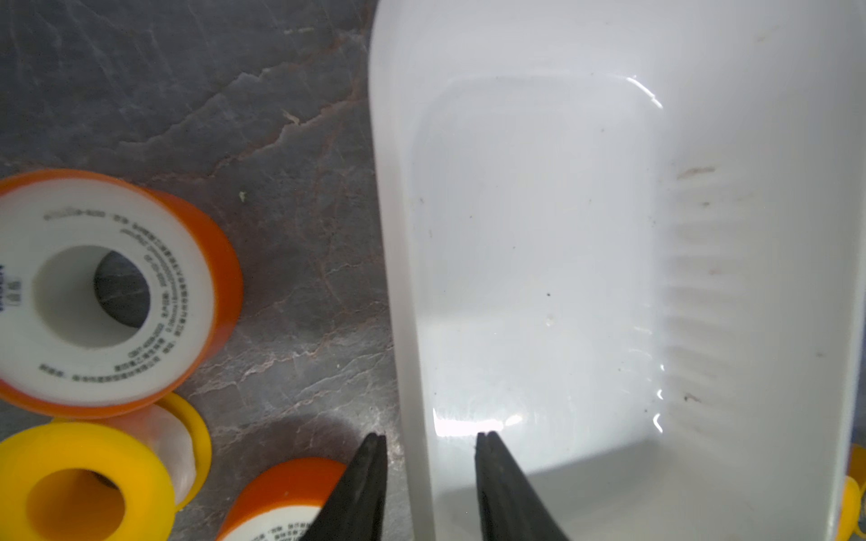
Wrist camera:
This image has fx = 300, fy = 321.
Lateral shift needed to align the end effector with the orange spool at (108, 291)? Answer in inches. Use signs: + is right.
-4.7
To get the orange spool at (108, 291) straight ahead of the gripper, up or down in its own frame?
up
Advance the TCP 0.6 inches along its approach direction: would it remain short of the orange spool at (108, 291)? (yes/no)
Yes.
